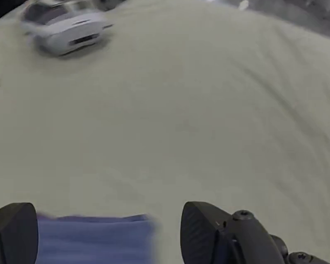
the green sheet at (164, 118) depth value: 17.9 in
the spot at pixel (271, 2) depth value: 116.3 in
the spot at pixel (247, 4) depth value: 102.7 in
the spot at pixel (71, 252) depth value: 10.5 in
